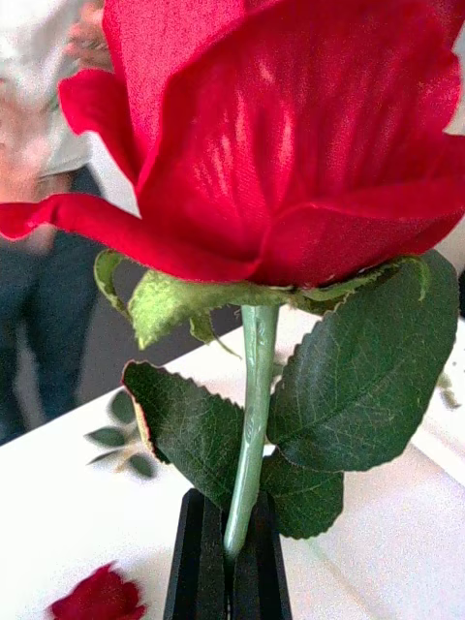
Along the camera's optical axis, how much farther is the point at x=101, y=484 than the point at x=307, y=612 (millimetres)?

64 millimetres

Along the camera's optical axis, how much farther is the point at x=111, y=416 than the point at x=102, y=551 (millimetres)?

133 millimetres

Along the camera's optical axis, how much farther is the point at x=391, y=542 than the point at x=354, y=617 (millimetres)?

74 millimetres

